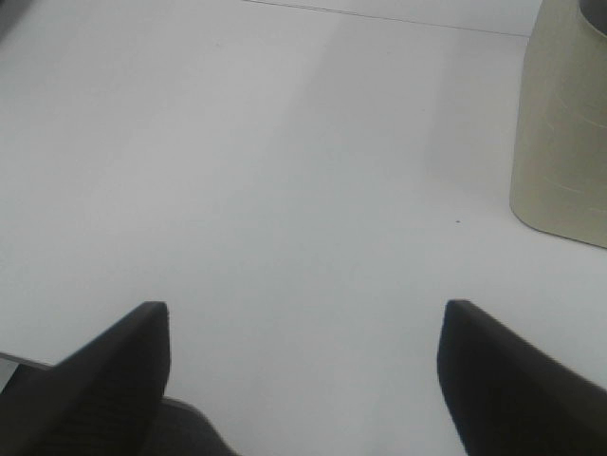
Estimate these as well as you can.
(1) Of the point at 487,351 and the beige container at 564,123, which is a longer way from the camera?
a. the beige container at 564,123
b. the point at 487,351
Solution: a
(2) The point at 4,427 or the point at 141,19, farther from camera?
a. the point at 141,19
b. the point at 4,427
Solution: a
(3) what depth is the point at 581,295 at
a. 25.7 cm
b. 39.9 cm
Solution: b
(4) How far away from the viewer does the point at 235,324 sit?
a. 21.6 cm
b. 65.5 cm
c. 37.6 cm
d. 114.3 cm
Solution: c
